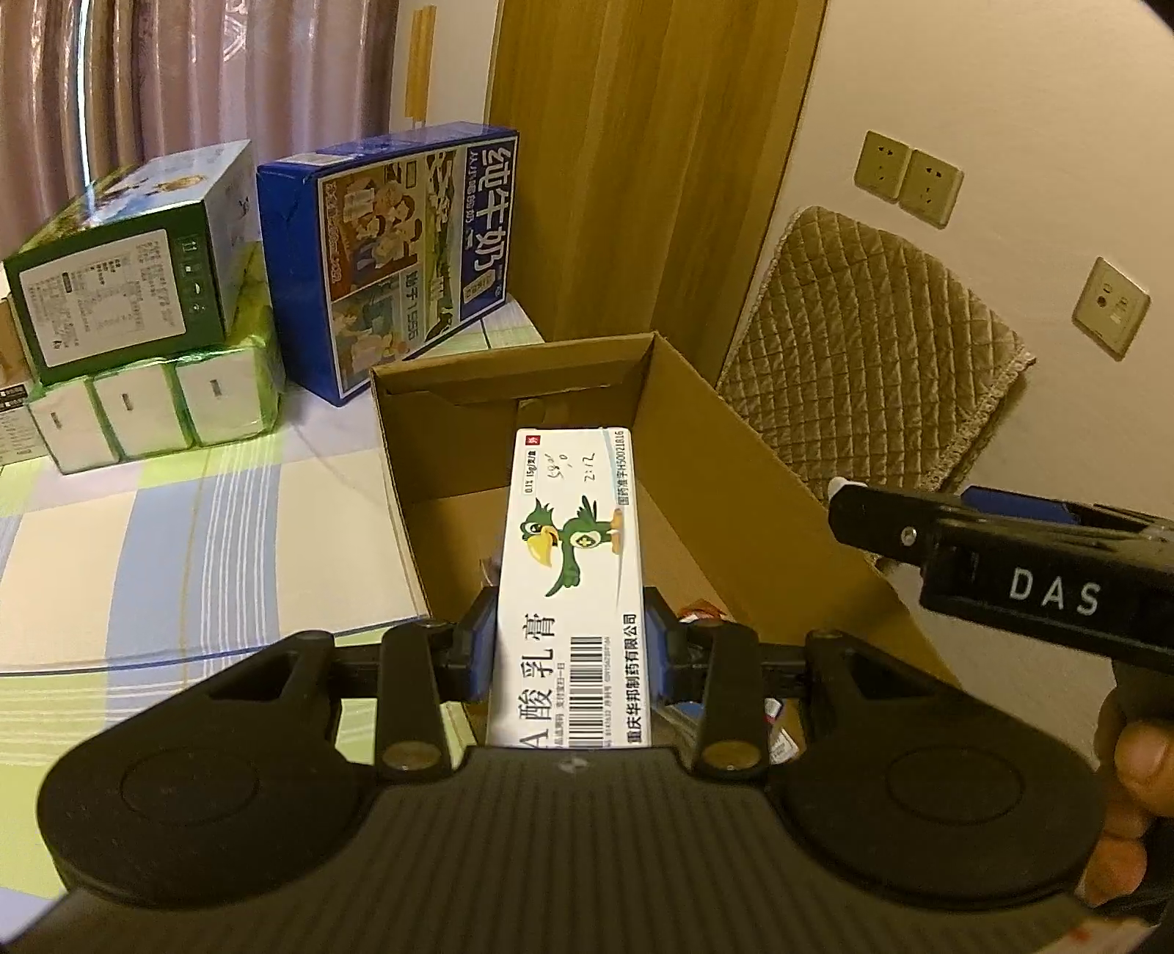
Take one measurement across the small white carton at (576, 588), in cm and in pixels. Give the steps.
True span ≈ 3.7 cm
Edge pixels: (500, 588), (641, 588)
Span in pixels = 641 - 500 = 141 px
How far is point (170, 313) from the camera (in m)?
0.336
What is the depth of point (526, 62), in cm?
50.7
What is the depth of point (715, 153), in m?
0.695
